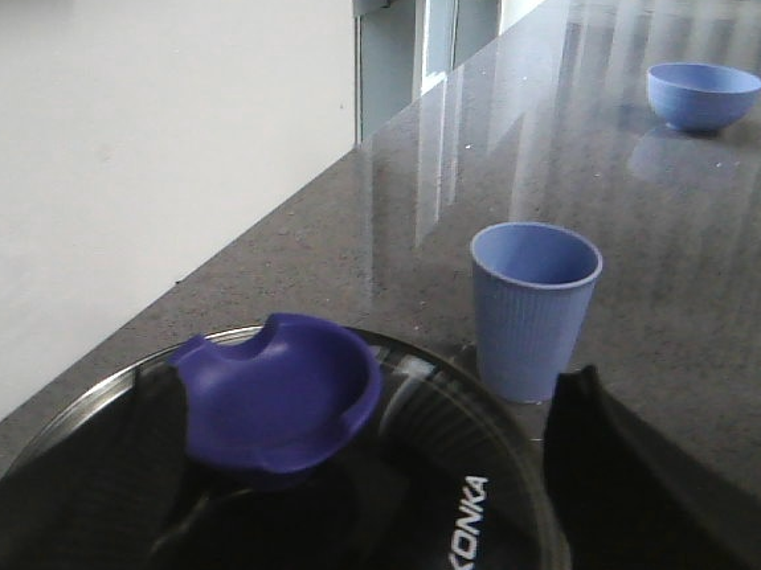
[request] How far is the pale blue cup at (535, 270) beyond where the jaws currently end, along the gripper axis? Tell me briefly.
[reply] Something like 0.318 metres.
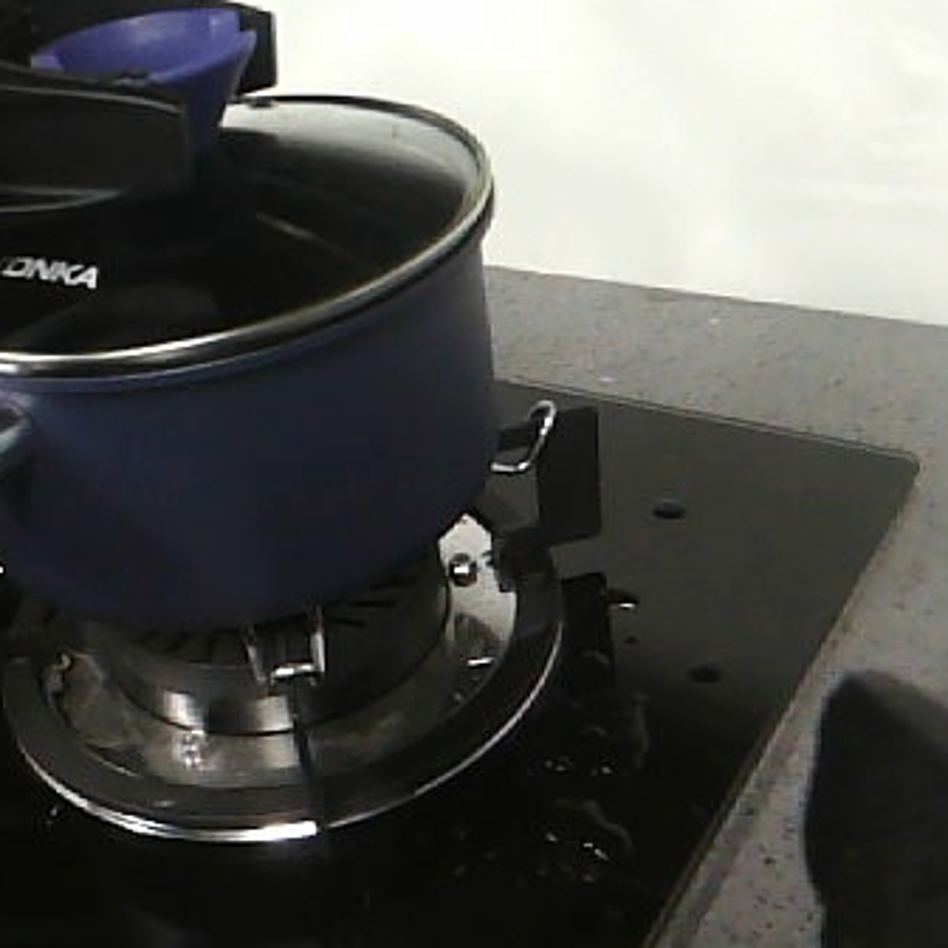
[request] How far is the pot at (204, 410) beyond where the jaws currently end, along the gripper axis? Tell me briefly.
[reply] Something like 0.195 metres.
